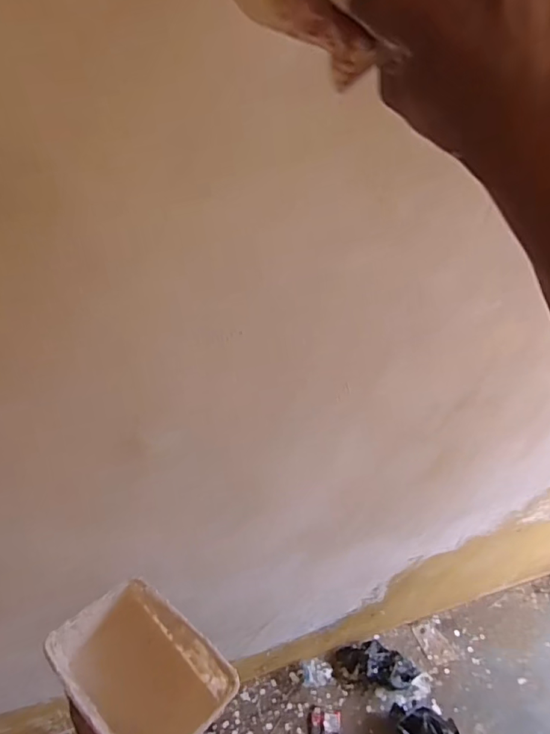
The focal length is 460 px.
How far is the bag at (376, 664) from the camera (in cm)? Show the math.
Edge pixels: (332, 656), (422, 673)
Real size ≈ 27.8 cm
Apparent size = sqrt((422 - 332)^2 + (673 - 656)^2) = 92 px
Distance from the camera = focal length * real size / apparent size = 460 * 27.8 / 92 = 139.0 cm
